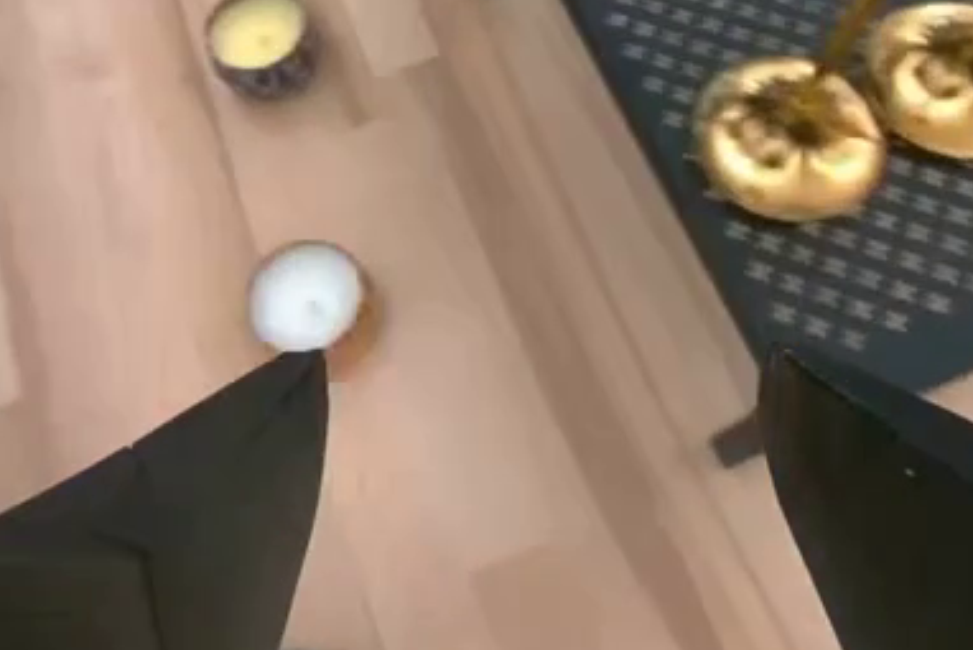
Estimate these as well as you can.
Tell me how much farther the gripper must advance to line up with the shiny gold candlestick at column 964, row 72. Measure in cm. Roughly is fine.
19 cm
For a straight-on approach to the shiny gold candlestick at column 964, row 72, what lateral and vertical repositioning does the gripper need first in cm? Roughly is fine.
right 16 cm, up 1 cm
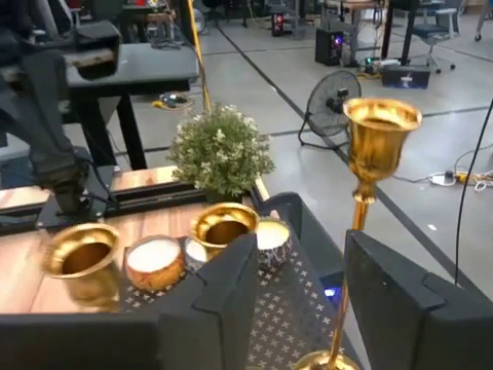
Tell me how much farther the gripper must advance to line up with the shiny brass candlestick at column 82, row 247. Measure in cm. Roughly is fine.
4 cm
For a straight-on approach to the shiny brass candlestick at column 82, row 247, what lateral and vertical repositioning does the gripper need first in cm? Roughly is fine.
left 10 cm, down 2 cm
